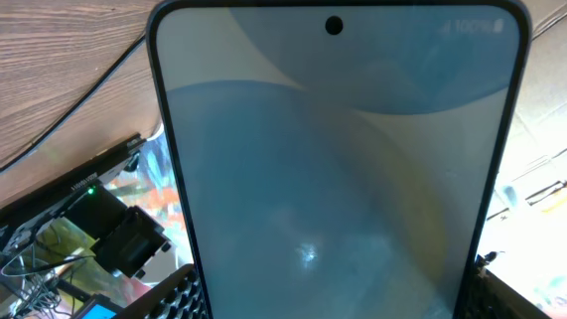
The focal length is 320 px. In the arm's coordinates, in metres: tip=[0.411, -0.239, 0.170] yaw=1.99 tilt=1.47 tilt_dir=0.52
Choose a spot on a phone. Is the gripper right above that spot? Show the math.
Phone: at (333, 177)
Spot straight below the gripper: above the image
Offset right in the image ≈ 0.029 m
Offset up in the image ≈ 0.011 m (measured in the arm's xy plane; from this camera angle, the point appears below the landing spot)
Image right, in the arm's axes = (cos(yaw), sin(yaw)) = (cos(1.99), sin(1.99)) = (-0.407, 0.913)
Image up, in the arm's axes = (-sin(yaw), cos(yaw)) = (-0.913, -0.407)
Move = offset right × image right + offset up × image up = 0.029 × (-0.407, 0.913) + 0.011 × (-0.913, -0.407) = (-0.022, 0.022) m
New position = tip + move = (0.411, -0.239) + (-0.022, 0.022) = (0.389, -0.217) m
Length of the move = √((-0.022)² + 0.022²) = 0.031 m
Lined up (within 0.02 m)? 0.031 ≥ 0.02, so no
